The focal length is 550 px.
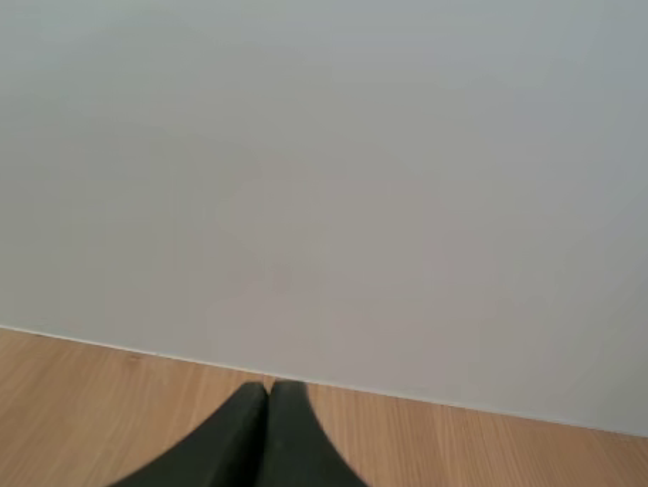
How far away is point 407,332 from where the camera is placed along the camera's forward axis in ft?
1.229

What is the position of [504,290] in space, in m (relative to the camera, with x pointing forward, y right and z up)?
(0.360, 0.119, -0.031)

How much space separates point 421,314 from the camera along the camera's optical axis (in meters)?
0.369

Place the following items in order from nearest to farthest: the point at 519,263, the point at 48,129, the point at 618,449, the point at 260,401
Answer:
the point at 260,401, the point at 48,129, the point at 519,263, the point at 618,449

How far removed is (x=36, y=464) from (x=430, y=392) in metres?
0.252

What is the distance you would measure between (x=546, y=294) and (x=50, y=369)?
32.8 cm

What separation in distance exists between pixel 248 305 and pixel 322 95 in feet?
0.481

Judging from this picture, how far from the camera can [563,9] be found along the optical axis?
294mm

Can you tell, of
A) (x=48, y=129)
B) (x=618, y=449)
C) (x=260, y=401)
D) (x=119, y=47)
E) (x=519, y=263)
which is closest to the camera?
(x=260, y=401)

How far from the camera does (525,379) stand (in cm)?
38.6

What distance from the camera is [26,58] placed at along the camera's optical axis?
31.3cm

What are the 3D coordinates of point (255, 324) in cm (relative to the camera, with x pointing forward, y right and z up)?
(37.6, -4.6, -5.5)

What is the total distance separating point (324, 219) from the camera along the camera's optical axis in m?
0.345

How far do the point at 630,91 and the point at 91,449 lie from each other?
14.33 inches

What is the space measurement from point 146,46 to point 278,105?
7.9cm

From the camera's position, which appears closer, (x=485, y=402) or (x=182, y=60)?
(x=182, y=60)

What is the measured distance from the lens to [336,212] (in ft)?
1.124

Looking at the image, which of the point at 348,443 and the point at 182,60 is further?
the point at 348,443

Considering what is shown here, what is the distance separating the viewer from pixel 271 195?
340mm

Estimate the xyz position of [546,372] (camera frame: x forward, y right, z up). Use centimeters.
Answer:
(38.3, 15.8, -9.2)

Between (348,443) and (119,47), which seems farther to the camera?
(348,443)

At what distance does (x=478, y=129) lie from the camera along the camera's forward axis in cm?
32.0

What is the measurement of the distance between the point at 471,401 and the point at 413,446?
6.8 centimetres
